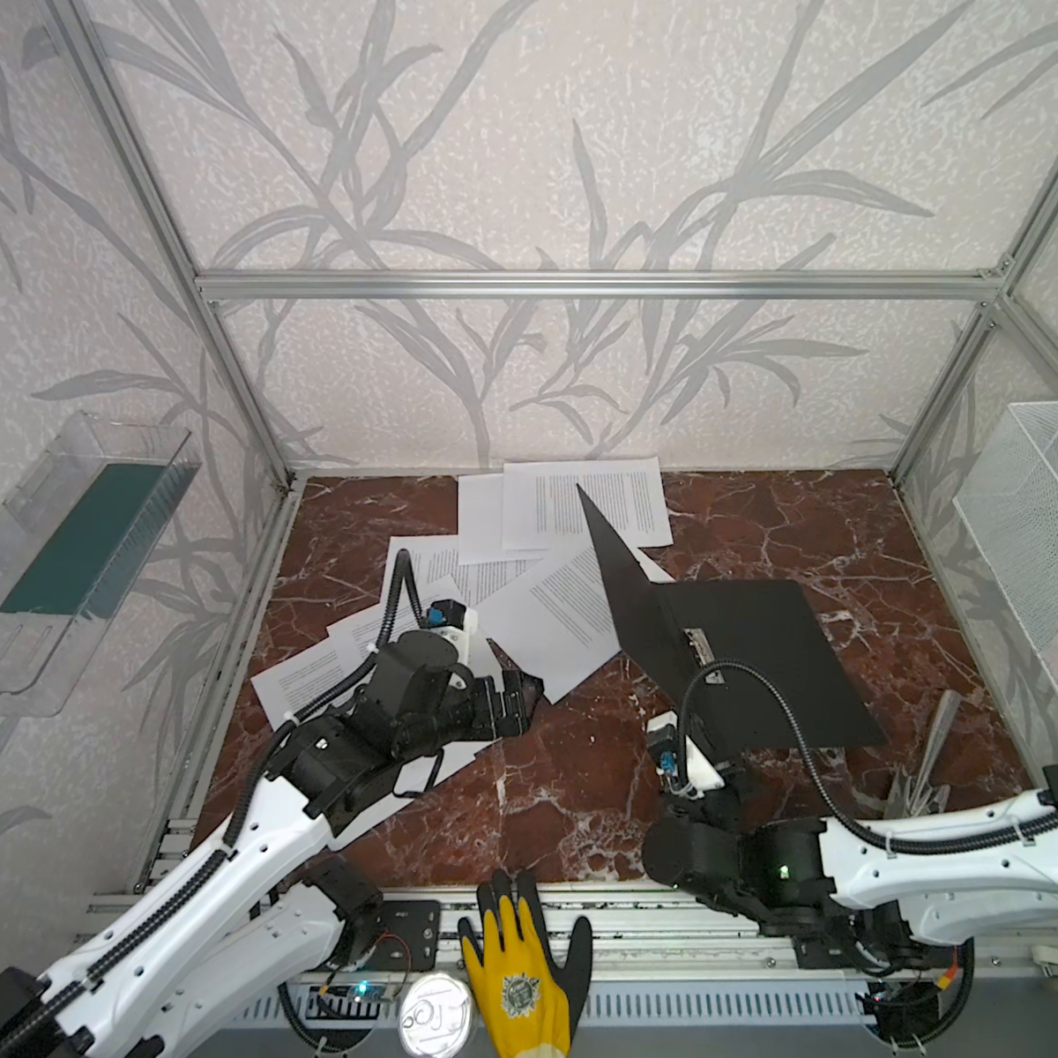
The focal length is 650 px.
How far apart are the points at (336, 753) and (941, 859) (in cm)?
47.9
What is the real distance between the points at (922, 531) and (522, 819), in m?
0.898
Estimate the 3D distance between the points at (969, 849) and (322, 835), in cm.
49.5
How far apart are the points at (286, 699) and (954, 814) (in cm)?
83.5
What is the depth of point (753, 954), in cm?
74.9
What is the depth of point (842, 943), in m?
0.752
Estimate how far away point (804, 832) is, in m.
0.576
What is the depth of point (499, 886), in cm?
77.3
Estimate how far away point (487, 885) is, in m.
0.782
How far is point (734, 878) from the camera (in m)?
0.575
